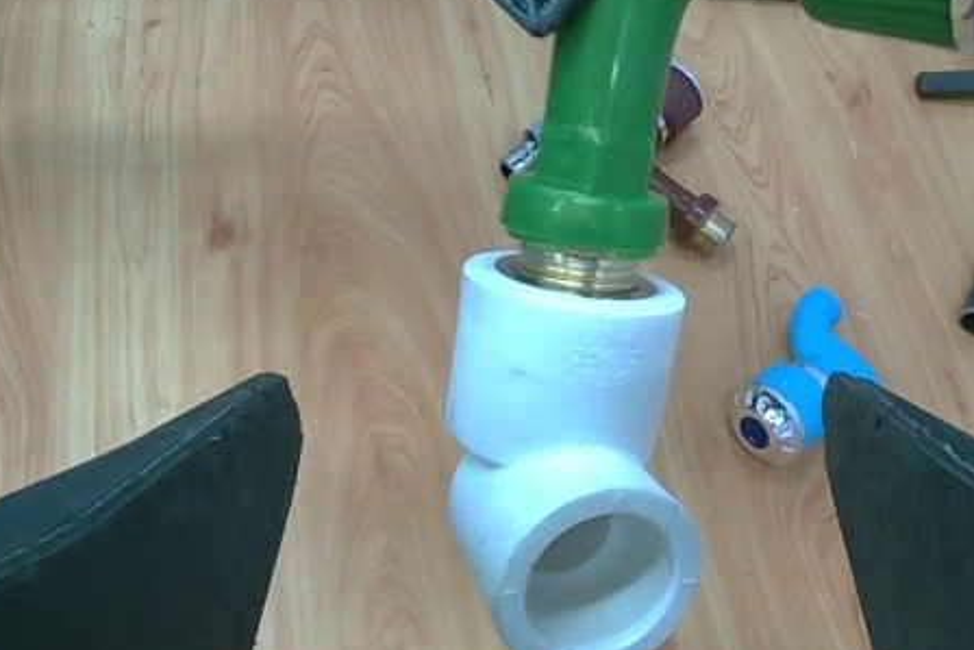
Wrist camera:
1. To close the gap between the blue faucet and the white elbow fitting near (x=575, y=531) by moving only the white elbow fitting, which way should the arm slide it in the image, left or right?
right
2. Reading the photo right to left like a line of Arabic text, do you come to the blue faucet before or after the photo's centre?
before
